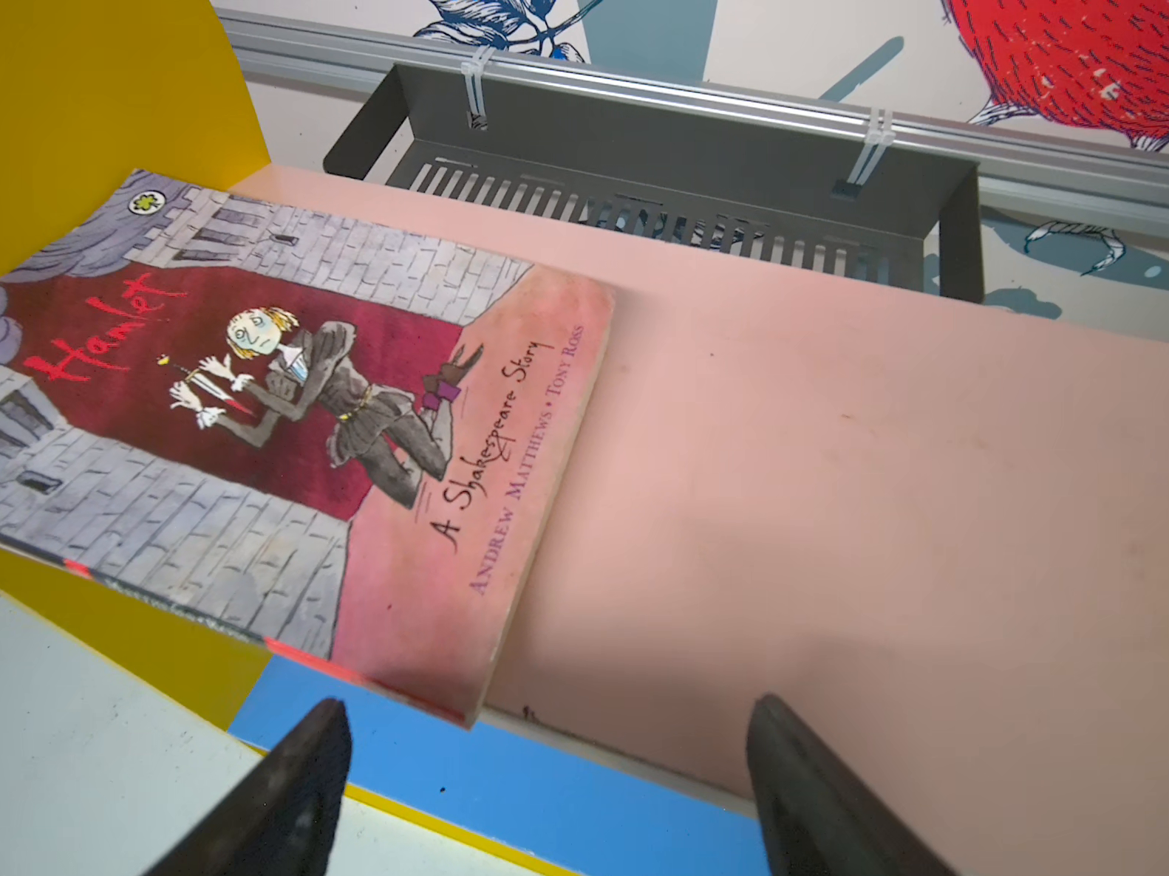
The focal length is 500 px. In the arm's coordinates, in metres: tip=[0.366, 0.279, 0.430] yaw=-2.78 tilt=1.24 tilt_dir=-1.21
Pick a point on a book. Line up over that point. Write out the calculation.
Book: pixel (255, 408)
Going straight down, the gripper lands at: (544, 736)
Offset right in the picture ≈ -0.082 m
Offset up in the picture ≈ 0.075 m
Picture right, in the arm's axes = (cos(yaw), sin(yaw)) = (cos(-2.78), sin(-2.78)) = (-0.935, -0.354)
Picture up, in the arm's axes = (-sin(yaw), cos(yaw)) = (0.354, -0.935)
Move = offset right × picture right + offset up × picture up = -0.082 × (-0.935, -0.354) + 0.075 × (0.354, -0.935) = (0.103, -0.041) m
New position = tip + move = (0.366, 0.279) + (0.103, -0.041) = (0.469, 0.238) m
Length of the move = √(0.103² + (-0.041)²) = 0.111 m
Lined up before the move (within 0.02 m)? 0.111 ≥ 0.02, so no
